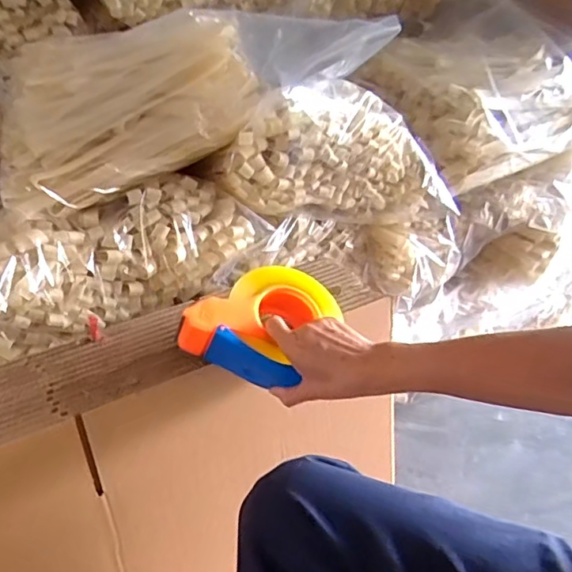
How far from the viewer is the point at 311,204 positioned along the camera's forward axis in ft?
2.63

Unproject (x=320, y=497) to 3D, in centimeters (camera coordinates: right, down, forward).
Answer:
(3.1, 19.0, 49.7)

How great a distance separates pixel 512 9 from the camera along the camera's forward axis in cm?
107.8

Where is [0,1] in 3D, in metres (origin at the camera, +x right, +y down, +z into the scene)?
(-0.413, -0.410, 0.785)

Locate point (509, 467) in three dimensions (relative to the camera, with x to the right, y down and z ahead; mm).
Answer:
(407, 331, 1034)

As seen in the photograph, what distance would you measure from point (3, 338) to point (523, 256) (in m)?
0.84

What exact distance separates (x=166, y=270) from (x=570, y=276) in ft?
2.96

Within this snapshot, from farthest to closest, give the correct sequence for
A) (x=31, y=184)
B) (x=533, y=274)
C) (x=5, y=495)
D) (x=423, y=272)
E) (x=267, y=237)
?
(x=533, y=274) → (x=423, y=272) → (x=267, y=237) → (x=31, y=184) → (x=5, y=495)

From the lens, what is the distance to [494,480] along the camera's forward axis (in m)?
1.02

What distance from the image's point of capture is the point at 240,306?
0.58 meters

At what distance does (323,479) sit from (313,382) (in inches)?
3.65

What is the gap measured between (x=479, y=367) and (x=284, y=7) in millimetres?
725

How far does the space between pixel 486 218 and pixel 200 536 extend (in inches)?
26.16

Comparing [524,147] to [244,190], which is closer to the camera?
[244,190]

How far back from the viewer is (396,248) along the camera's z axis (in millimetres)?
901

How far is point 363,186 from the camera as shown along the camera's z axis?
83.0 cm

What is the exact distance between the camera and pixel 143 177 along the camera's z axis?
685mm

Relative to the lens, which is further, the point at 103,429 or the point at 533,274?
the point at 533,274

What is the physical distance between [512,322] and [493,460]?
0.34 metres

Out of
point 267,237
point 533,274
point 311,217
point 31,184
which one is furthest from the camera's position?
point 533,274

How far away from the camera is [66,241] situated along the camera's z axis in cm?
63.4

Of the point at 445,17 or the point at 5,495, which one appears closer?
the point at 5,495

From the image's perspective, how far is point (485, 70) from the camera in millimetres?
942
